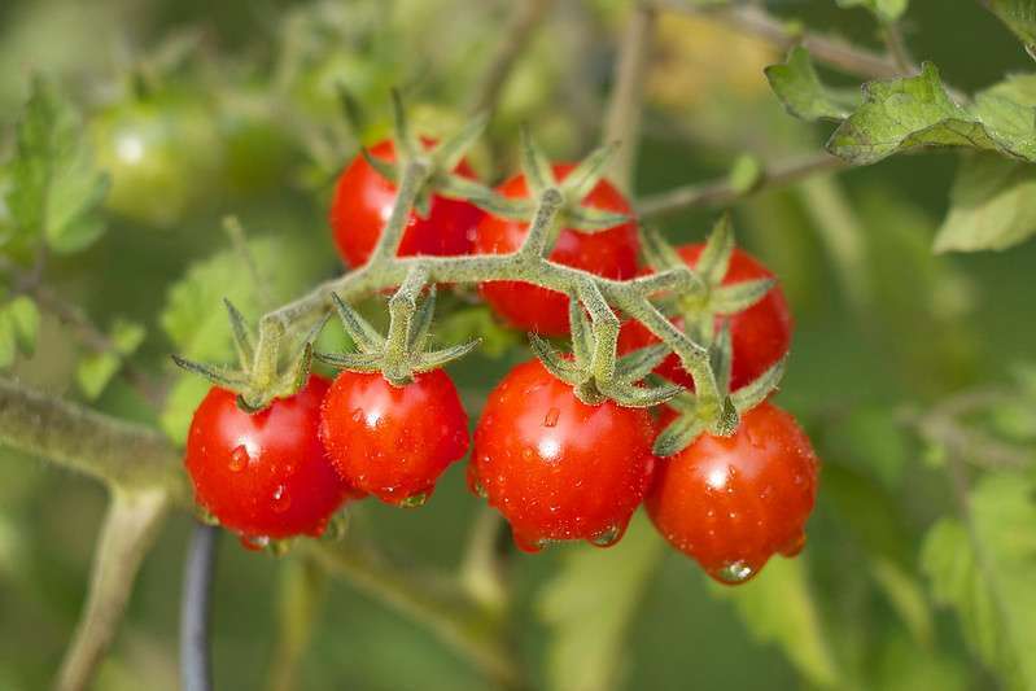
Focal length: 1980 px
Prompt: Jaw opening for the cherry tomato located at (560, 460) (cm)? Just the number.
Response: 2.4

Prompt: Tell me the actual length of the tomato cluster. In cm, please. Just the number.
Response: 8.2

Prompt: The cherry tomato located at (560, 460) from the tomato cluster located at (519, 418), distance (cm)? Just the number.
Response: 0.8

